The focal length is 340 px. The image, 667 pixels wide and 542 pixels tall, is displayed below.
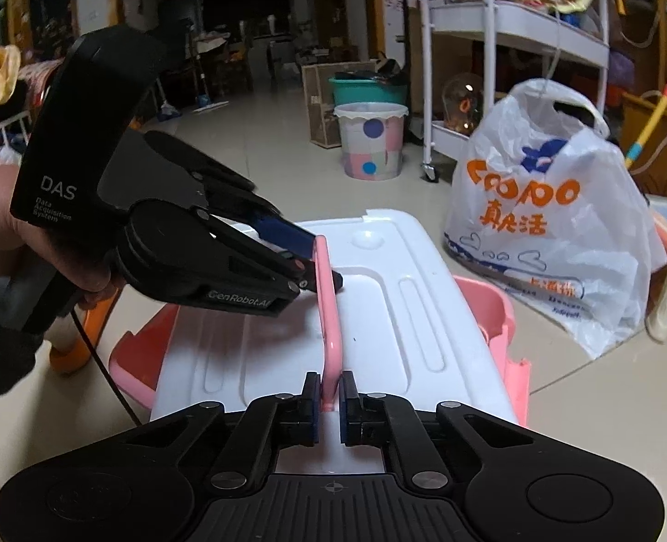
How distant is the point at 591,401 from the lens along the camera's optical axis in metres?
0.312

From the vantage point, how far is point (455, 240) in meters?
0.534

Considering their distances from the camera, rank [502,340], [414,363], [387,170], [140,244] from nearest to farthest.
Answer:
[140,244] < [414,363] < [502,340] < [387,170]

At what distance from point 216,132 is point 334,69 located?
910mm

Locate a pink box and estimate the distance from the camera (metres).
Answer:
[502,313], 0.233 metres

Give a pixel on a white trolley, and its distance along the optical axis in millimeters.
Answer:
(488,47), 475 millimeters

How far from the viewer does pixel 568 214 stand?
377 millimetres

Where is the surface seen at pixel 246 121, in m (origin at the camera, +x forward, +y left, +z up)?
(1.784, 0.490, 0.856)

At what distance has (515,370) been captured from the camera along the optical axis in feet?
0.717

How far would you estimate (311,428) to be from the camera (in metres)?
0.089

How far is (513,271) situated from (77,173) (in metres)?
0.507

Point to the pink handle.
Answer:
(327, 309)

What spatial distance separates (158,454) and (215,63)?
4.090m

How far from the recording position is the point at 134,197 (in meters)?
0.124

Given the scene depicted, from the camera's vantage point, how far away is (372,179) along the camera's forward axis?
0.864 metres

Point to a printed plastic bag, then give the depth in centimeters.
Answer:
(552,212), 38.5 centimeters

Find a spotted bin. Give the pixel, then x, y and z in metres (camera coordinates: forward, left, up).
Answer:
(372, 139), at (0.797, -0.093, 0.323)

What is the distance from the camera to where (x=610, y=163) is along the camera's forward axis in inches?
12.55

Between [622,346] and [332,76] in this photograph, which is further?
[332,76]

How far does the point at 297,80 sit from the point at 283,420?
477.6 cm

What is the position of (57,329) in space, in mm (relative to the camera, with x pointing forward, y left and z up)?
(380, 406, -77)

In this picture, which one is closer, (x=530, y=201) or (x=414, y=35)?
(x=530, y=201)

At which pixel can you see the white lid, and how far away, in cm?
(383, 295), 20.6 cm
